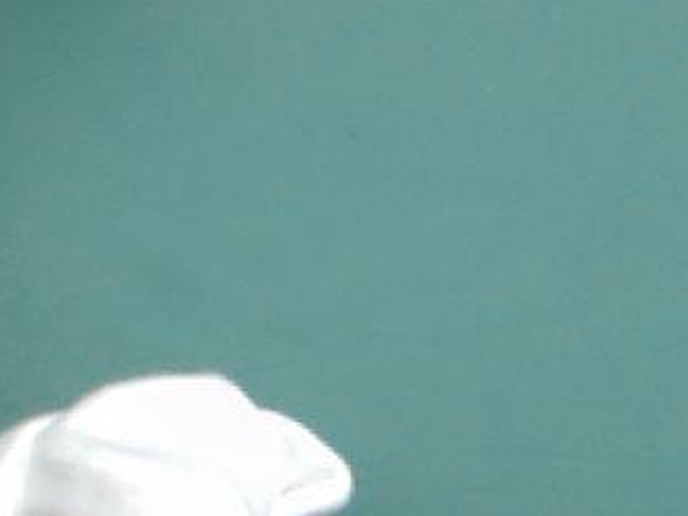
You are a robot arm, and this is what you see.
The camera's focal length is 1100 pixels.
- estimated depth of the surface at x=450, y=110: 0.25 m
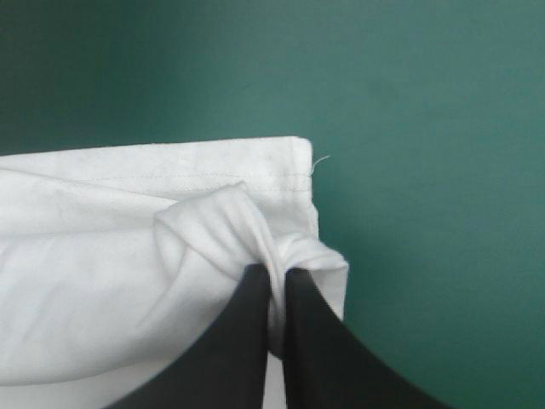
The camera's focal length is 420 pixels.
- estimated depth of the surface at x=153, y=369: 0.17 m
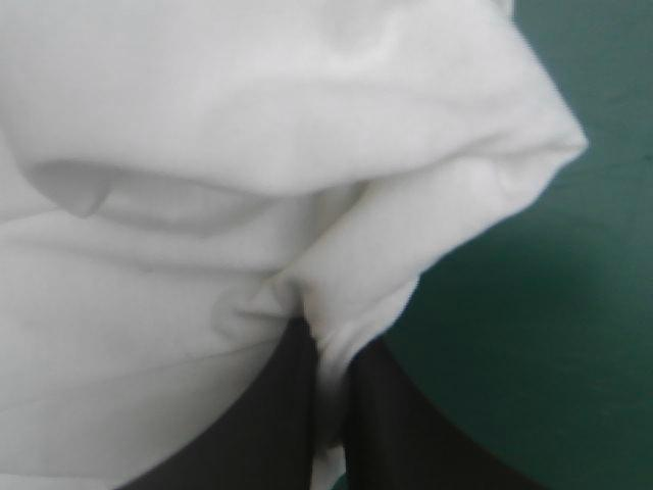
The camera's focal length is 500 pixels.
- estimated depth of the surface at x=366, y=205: 0.10 m
